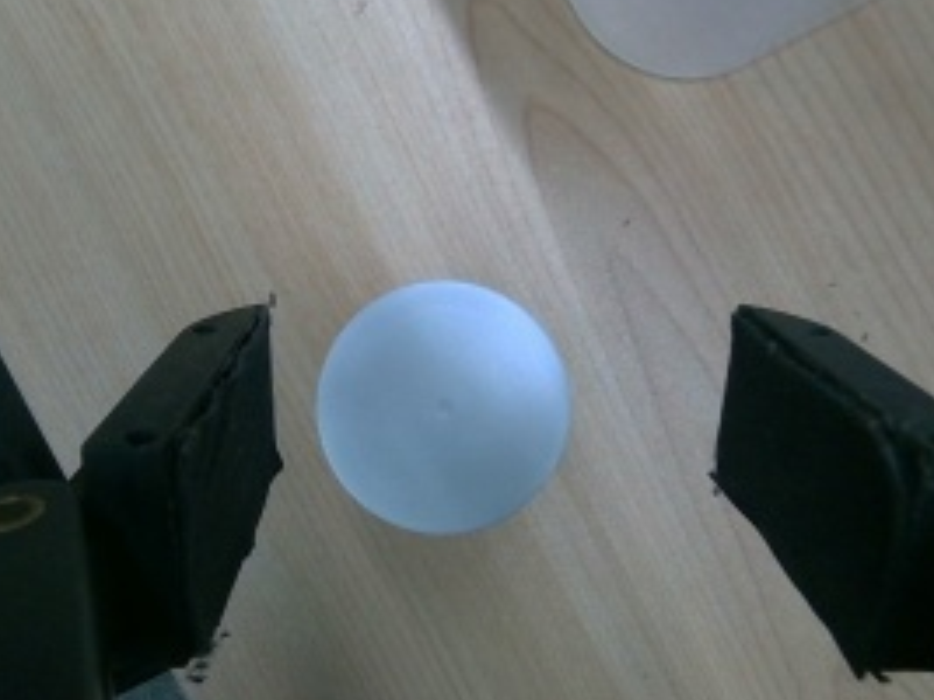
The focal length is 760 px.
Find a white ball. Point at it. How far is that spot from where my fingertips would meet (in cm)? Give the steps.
Where the fingertips would meet: pixel (492, 351), depth ≈ 11.2 cm
White ball: pixel (442, 404), depth ≈ 12.1 cm
Ahead = object depth - fingertip depth = 12.1 - 11.2 = 0.9 cm
Right of the fingertips ≈ -0.7 cm
Down from the fingertips ≈ 0.9 cm
Total distance = sqrt(ahead^2 + right^2 + down^2) = sqrt(0.9^2 + (-0.7)^2 + 0.9^2) = 1.5 cm
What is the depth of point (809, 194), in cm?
17.4
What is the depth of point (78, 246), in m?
0.172
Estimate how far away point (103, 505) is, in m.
0.068
